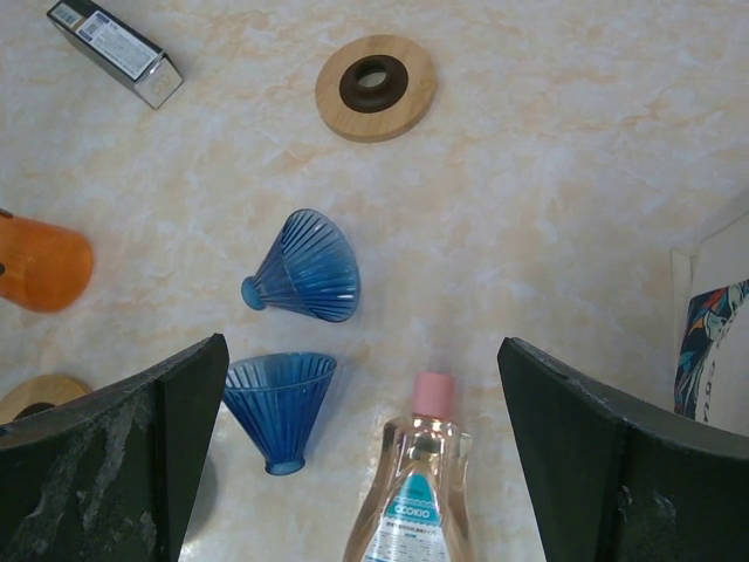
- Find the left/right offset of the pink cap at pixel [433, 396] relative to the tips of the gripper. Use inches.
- Estimate: 1.8 in right.
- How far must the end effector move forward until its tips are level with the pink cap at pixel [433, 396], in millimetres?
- Around 69 mm to go.
